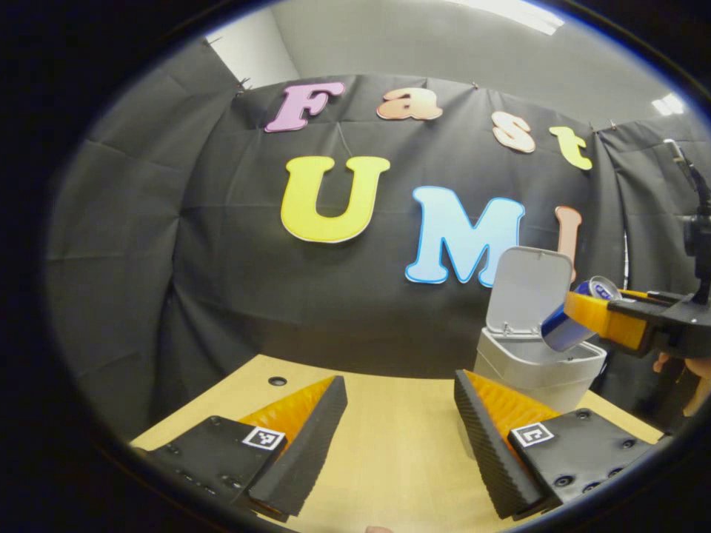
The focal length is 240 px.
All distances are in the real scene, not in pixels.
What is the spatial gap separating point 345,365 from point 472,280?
1.745ft

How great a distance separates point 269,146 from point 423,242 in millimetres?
674

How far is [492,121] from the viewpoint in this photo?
2.090 ft

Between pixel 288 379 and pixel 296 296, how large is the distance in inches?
11.69

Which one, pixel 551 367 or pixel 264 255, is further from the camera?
pixel 264 255

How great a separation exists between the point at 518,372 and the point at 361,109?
98.2cm

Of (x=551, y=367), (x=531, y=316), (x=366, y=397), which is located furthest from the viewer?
(x=366, y=397)

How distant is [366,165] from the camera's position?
69.0 cm

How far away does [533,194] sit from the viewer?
0.646 metres

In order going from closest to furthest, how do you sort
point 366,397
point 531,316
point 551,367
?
point 551,367
point 531,316
point 366,397

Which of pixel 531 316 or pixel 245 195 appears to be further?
pixel 245 195

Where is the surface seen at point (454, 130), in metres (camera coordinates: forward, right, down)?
(0.663, 0.326, -0.561)

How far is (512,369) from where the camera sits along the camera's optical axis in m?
0.269

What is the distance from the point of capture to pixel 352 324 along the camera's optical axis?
0.726m

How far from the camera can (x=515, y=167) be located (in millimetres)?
644

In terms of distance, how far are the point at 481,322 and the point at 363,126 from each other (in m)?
0.873

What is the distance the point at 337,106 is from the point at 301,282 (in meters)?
0.745

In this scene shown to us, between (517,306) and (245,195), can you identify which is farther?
(245,195)

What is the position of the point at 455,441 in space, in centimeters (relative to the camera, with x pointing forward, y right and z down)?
(35.1, 19.8, 44.5)

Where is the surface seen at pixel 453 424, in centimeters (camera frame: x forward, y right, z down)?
(41.9, 21.8, 44.2)

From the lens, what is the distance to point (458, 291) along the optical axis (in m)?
0.686

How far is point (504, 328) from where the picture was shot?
0.430 meters

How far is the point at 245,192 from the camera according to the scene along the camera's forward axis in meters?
0.732
